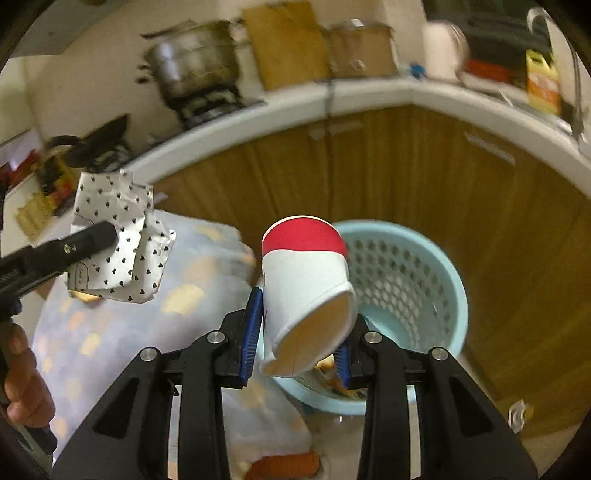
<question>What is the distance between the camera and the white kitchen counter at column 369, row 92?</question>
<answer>18 inches</answer>
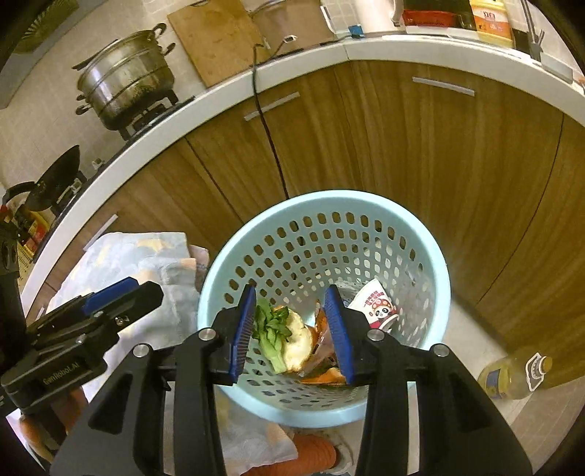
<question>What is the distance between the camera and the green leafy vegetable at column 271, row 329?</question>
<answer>12 inches</answer>
